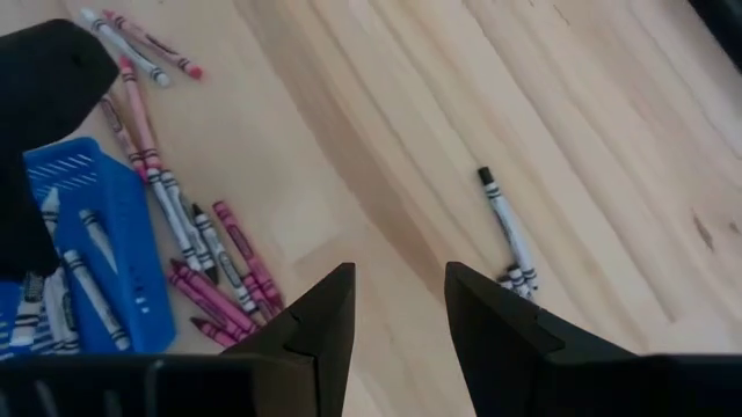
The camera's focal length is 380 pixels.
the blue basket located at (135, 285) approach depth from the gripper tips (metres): 0.102
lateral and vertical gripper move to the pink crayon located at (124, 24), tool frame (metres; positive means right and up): [-0.197, 0.089]
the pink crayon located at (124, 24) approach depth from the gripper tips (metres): 0.221
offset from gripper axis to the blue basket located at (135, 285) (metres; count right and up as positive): [-0.153, -0.067]
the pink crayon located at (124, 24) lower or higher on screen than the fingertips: higher
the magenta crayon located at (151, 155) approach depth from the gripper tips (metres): 0.178
